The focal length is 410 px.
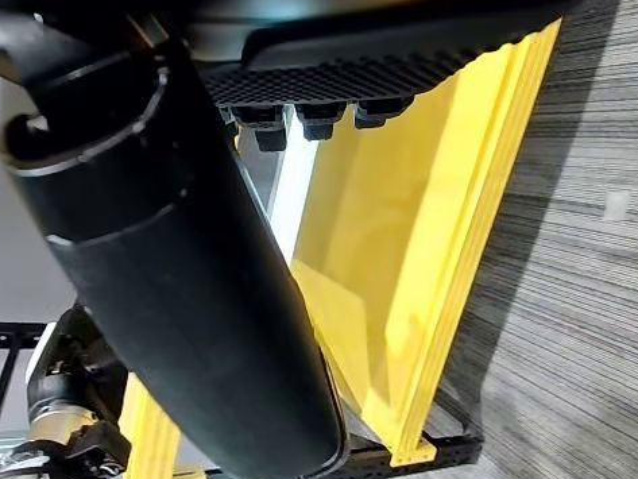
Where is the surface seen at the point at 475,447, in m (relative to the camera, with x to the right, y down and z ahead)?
(0.265, 0.354, 0.717)

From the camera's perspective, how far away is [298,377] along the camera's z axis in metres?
0.082

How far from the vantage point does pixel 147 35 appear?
0.170 feet

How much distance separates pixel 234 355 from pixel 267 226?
0.024m

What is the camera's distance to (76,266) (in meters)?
0.058

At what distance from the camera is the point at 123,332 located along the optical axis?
65 millimetres

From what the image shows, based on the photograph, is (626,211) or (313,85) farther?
(626,211)

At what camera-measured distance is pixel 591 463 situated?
0.586 m

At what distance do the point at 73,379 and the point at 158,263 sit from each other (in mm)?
399

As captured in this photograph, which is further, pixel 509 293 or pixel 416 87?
pixel 509 293

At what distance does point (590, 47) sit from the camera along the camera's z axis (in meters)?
0.664

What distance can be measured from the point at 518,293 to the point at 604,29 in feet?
1.358

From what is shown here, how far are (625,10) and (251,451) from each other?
0.799m

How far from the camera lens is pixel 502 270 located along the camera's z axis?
2.405 ft

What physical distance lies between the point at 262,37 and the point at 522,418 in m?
0.763

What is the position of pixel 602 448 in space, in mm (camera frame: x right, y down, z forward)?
(379, 282, 580)

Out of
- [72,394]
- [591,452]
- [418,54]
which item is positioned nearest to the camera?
[418,54]

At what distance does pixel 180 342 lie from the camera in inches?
2.64

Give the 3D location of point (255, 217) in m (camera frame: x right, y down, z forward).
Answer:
(-0.011, -0.004, 0.070)

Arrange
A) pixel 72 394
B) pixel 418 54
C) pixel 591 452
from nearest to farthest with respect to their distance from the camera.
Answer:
pixel 418 54 < pixel 72 394 < pixel 591 452

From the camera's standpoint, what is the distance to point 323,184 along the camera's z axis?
90.6 cm

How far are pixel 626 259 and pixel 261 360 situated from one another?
663 millimetres

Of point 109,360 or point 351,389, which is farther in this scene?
point 351,389
